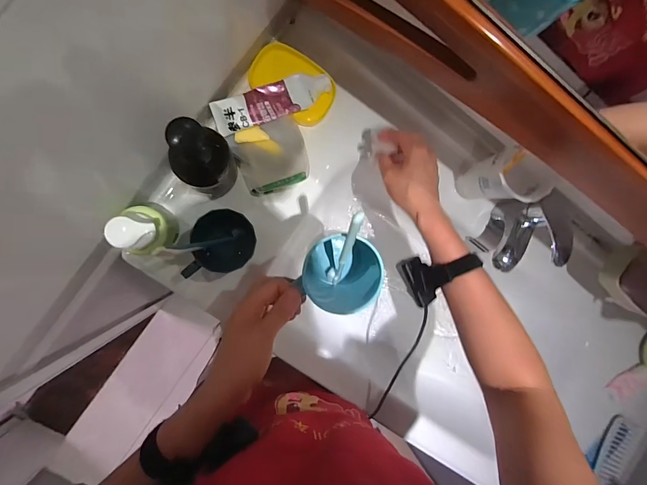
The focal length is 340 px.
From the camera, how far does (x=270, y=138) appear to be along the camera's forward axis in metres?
0.547

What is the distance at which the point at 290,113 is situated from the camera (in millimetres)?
539

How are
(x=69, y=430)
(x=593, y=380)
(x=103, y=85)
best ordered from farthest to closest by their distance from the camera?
(x=69, y=430), (x=593, y=380), (x=103, y=85)

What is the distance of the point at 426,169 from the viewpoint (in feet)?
1.475

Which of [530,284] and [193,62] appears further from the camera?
[530,284]

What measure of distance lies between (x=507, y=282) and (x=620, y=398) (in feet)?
0.990

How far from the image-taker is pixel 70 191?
0.415 metres

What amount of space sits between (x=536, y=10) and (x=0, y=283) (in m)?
0.685

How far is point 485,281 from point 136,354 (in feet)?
4.223

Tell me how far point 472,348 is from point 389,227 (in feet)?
1.155

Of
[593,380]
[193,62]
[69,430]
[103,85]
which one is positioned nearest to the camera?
[103,85]

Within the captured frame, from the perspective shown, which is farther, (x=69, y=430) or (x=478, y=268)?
(x=69, y=430)

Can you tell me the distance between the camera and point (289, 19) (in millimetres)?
562

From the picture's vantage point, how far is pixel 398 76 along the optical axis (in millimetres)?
572

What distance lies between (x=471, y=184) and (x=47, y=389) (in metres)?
1.512

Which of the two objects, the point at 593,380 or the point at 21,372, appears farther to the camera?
the point at 593,380

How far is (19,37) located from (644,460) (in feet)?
3.759

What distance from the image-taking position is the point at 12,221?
1.200 feet

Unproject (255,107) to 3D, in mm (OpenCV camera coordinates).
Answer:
(-105, -208, 525)

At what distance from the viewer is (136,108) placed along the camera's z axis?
434mm

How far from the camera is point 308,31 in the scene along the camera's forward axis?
568 mm

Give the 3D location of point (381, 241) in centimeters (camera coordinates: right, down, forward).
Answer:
(12.6, -0.3, 73.9)

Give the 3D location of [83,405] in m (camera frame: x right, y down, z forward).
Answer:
(-0.883, 0.600, 1.250)
